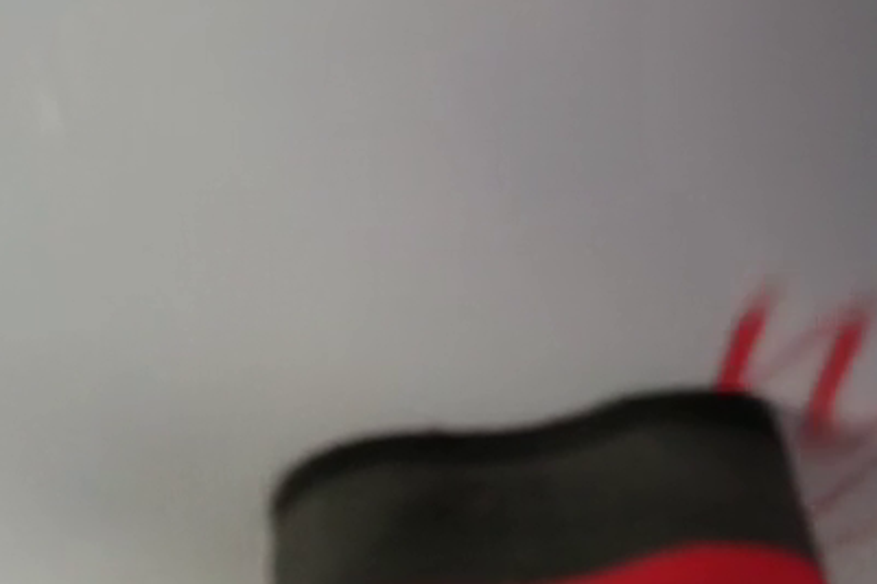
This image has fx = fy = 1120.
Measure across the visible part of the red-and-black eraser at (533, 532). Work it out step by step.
Physical size ≈ 3.7 cm
Edge pixels: (272, 532), (812, 532)
Size in the image = 812 − 272 = 540 px
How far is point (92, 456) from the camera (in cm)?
7.2
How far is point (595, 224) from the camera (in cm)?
6.8
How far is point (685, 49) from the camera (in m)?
0.062
